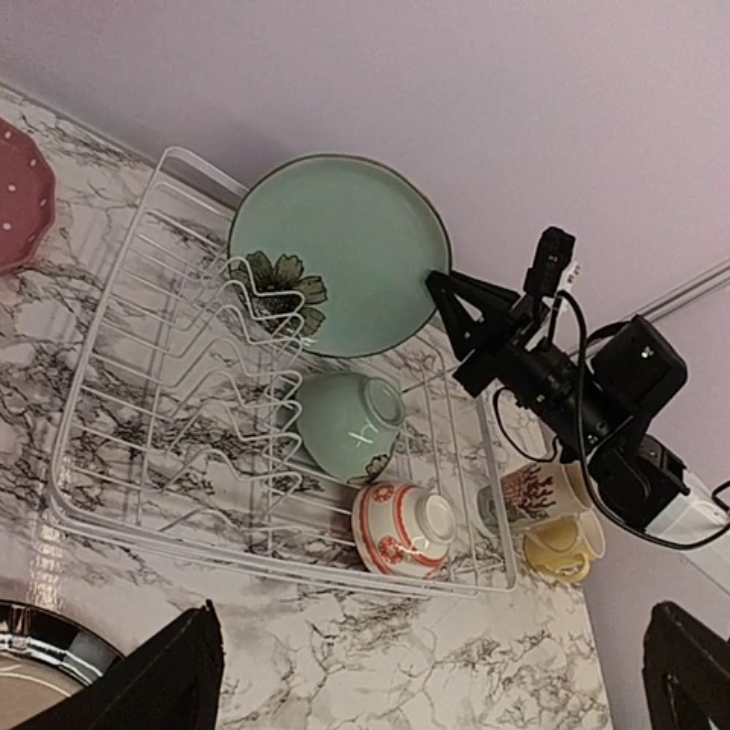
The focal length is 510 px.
The axial distance from the jaws to the small red-and-white patterned bowl at (405,525) is 283 mm.
The estimated depth of the dish rack at (181,463) from the camera is 373 mm.
With respect to the gripper tips, the lateral displacement of the dish rack at (181,463) is 197 mm left.
The gripper's remaining advance to be level with the smooth pale green cup at (353,411) is 340 mm.
With respect to the gripper tips, the lateral displacement of the small red-and-white patterned bowl at (405,525) is 21 mm left.
The smooth pale green cup at (353,411) is positioned to the gripper's left.
